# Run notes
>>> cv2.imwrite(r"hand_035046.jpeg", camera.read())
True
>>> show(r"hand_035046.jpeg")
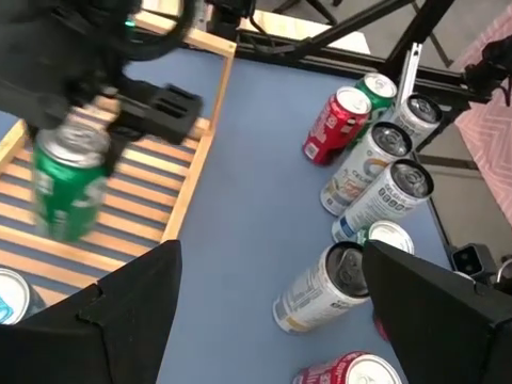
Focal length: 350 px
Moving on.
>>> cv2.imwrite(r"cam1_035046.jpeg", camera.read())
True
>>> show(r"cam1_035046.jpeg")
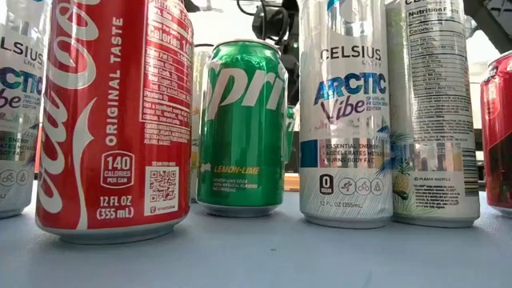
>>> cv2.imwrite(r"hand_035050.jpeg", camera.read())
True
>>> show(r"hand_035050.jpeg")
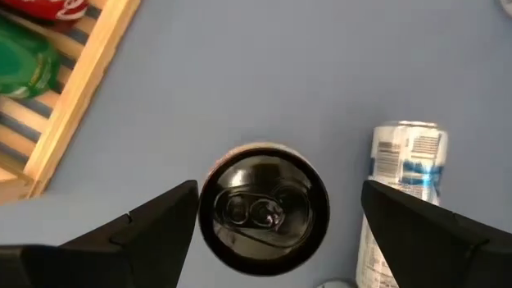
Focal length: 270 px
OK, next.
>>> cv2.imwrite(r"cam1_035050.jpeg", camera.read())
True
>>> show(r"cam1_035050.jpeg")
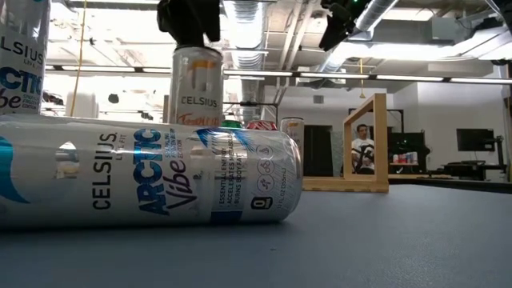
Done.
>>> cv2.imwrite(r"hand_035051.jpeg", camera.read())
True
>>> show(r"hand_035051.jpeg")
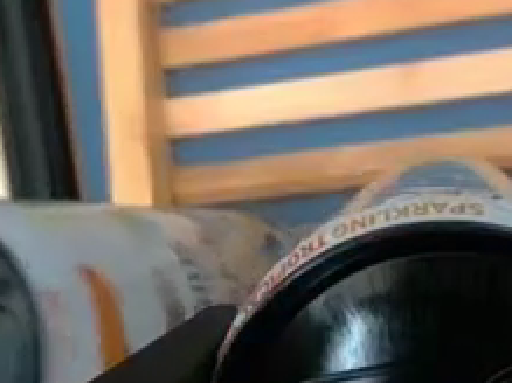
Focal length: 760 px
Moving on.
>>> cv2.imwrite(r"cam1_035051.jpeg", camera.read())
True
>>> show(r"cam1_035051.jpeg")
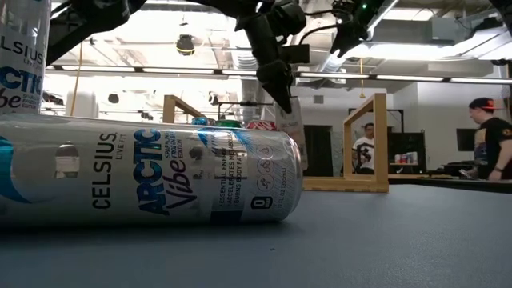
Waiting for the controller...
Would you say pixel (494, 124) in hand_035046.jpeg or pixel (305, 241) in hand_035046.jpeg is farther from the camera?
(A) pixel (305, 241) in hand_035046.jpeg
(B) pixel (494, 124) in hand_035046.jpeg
(B) pixel (494, 124) in hand_035046.jpeg
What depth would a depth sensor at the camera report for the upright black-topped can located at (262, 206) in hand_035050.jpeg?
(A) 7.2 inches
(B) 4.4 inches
(B) 4.4 inches
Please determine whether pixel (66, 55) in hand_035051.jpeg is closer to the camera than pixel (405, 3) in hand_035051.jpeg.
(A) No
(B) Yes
(A) No
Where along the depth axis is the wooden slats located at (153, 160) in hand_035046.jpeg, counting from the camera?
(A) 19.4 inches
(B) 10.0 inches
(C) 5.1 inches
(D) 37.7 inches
(A) 19.4 inches
